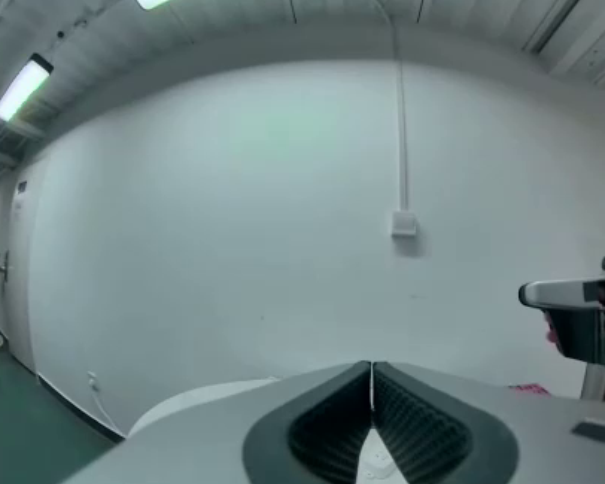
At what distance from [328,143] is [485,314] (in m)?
0.937

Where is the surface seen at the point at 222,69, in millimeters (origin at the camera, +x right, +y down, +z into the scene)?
(-499, -967, 1134)

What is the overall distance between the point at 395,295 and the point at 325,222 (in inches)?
14.87

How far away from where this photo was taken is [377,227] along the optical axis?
0.795m

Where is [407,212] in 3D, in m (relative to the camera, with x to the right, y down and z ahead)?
(0.368, -0.111, 0.735)

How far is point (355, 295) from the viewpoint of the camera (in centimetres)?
78.0

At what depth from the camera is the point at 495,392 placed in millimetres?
48

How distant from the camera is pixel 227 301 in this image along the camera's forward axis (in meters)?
0.903

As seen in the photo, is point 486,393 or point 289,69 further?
point 289,69

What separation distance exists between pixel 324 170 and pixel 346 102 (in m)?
0.355

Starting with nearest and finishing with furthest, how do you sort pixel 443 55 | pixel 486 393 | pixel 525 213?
1. pixel 486 393
2. pixel 525 213
3. pixel 443 55

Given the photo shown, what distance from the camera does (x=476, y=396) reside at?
0.161 ft

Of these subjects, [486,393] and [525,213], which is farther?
[525,213]

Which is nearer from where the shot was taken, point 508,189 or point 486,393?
point 486,393

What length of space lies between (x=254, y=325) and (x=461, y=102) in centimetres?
133.8

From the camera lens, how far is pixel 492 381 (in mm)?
584

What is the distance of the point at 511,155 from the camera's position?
687mm

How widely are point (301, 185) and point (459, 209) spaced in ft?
2.076

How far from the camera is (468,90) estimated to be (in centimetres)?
77.8

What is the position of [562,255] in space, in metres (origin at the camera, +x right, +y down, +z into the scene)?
(1.109, 0.043, 0.562)

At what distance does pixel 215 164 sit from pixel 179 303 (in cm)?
62.4

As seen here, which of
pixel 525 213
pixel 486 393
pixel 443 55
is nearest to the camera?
pixel 486 393

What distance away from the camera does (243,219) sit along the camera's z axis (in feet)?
3.065
